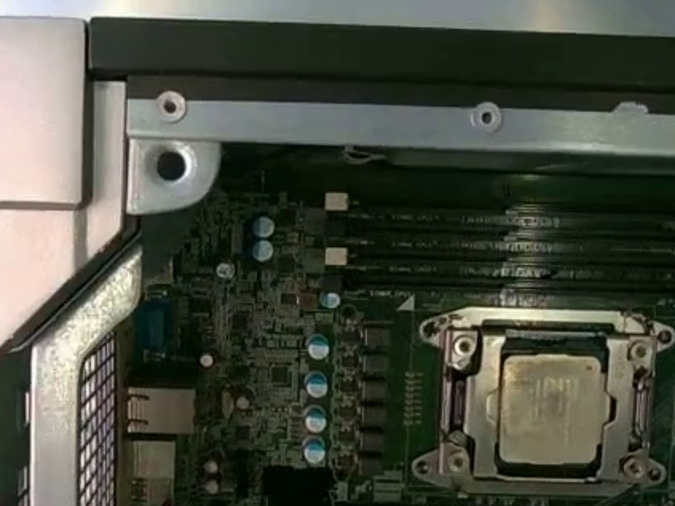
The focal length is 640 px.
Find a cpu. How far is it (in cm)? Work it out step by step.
Position in the image: (548, 406)
Opposite edges: (552, 467), (556, 355)
Span in pixels = sqrt((556 - 552)^2 + (467 - 355)^2) = 112 px
Physical span ≈ 4.4 cm
Depth = focal length * physical span / span in pixels = 640 * 4.4 / 112 = 25.1 cm
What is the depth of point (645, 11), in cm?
27.2
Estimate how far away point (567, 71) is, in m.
0.098
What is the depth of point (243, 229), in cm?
24.9
